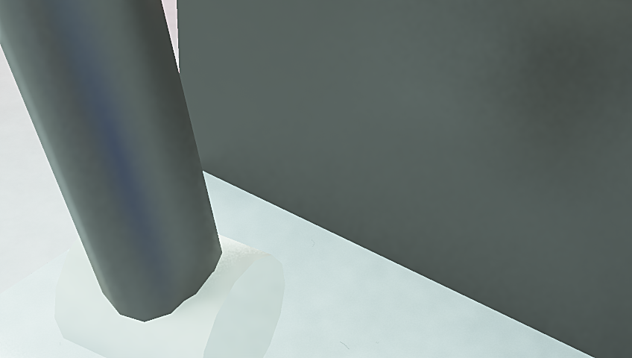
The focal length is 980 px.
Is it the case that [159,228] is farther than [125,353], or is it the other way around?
[125,353]

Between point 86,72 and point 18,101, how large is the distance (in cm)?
202.1

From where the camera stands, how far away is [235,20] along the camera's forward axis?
2.053 ft

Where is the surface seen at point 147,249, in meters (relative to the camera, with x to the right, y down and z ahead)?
(-0.059, 0.025, 0.344)

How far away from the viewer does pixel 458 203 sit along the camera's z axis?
1.915 ft

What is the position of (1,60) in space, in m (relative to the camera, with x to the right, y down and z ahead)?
(-0.761, -0.287, 2.360)

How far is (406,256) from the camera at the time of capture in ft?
2.067

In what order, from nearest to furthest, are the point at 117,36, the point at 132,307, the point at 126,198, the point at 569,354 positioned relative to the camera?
the point at 117,36 → the point at 126,198 → the point at 132,307 → the point at 569,354

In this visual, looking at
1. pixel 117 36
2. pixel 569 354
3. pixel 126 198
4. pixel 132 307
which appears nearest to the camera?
pixel 117 36

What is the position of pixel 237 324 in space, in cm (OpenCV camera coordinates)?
(-3.1, 5.8, 38.8)

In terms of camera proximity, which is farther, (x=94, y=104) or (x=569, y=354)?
(x=569, y=354)

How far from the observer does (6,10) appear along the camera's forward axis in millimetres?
269

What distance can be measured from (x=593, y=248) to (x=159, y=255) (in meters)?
0.284

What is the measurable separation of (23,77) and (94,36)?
0.102ft

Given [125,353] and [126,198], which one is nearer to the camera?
[126,198]

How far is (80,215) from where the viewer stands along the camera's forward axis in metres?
0.336

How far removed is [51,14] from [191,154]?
0.279ft

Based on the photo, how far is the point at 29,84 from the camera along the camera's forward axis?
0.291 metres

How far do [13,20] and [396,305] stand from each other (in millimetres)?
380

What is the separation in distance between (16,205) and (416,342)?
1.460 m

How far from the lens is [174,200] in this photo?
33.5cm

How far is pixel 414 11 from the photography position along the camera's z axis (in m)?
0.540

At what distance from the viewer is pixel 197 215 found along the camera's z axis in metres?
0.352
